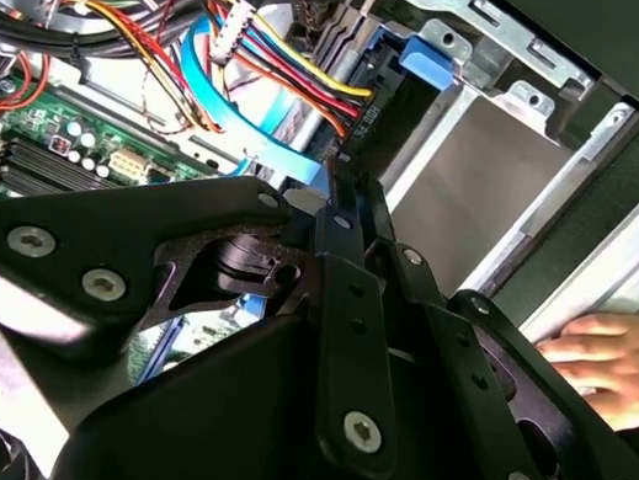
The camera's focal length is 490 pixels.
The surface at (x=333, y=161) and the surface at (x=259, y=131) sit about 2.6cm from each other.
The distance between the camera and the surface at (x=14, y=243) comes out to 6.8cm.
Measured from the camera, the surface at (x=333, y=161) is 15.8cm away.
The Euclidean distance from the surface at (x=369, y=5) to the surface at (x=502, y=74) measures 5.6cm.
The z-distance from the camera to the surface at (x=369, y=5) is 17.7cm.
